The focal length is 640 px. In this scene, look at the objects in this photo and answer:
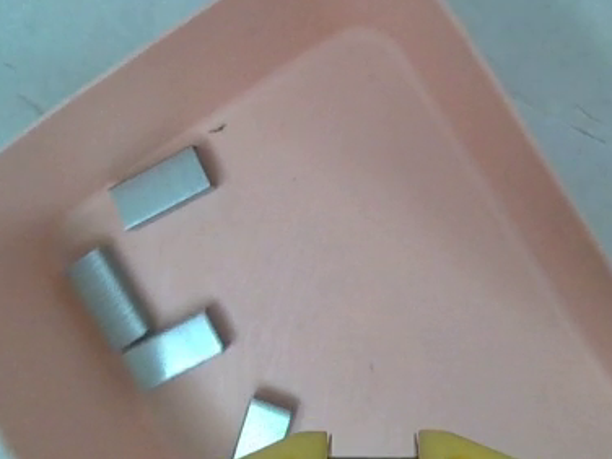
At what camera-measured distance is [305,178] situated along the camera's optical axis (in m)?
0.173

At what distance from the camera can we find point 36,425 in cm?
15.4

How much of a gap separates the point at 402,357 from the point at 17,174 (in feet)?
0.346

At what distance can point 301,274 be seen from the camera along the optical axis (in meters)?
0.175

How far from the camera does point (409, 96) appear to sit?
0.549 feet

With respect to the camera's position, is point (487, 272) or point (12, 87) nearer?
point (487, 272)

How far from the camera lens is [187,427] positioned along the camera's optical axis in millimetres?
183

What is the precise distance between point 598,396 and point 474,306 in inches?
1.60

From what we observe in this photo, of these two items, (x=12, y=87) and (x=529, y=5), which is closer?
(x=529, y=5)

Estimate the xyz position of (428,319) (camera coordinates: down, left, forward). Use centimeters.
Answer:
(2.4, -3.3, 17.0)

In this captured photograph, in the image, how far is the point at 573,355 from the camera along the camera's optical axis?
164 millimetres

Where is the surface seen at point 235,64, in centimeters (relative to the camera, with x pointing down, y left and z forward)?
(-4.1, 1.7, 15.9)

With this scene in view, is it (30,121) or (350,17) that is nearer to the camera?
(350,17)

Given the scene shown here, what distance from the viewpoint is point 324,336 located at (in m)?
0.175

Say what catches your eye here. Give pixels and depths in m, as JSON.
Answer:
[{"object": "salmon-pink tray", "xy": [498, 127], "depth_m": 0.135}]

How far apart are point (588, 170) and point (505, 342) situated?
0.166 feet

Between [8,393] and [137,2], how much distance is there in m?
0.106

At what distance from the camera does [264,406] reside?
17.5 centimetres
